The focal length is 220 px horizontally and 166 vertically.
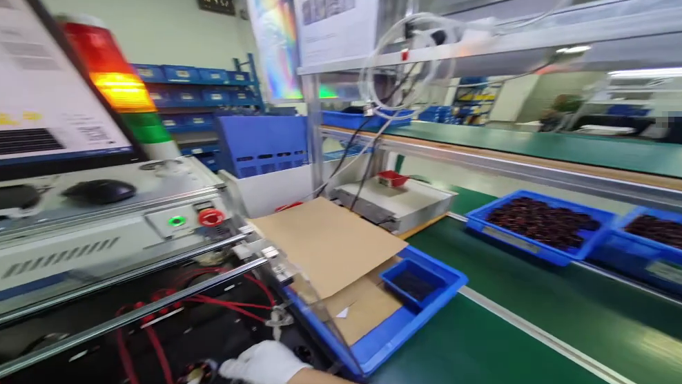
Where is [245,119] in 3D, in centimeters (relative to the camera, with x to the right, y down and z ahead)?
(-32.4, -32.4, 76.5)

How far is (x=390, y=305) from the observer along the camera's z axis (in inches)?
20.06

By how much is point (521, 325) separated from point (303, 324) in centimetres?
54.1

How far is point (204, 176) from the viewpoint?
1.421 ft

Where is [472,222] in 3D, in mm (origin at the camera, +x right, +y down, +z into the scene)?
(572, 180, 941)

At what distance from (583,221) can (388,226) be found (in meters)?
0.903

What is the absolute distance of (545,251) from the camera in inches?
29.61

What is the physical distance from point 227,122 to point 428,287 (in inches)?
35.49

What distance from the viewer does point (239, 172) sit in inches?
31.87

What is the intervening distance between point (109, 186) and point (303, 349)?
1.714ft

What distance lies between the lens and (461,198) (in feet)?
5.105

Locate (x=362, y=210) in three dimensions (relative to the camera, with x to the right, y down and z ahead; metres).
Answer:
(0.096, 0.114, 0.948)

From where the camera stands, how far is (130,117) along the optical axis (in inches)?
14.86

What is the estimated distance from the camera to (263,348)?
30.7 centimetres

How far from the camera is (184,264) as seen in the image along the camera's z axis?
642 millimetres

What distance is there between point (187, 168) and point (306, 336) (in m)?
0.543

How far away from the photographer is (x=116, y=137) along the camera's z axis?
1.093 ft
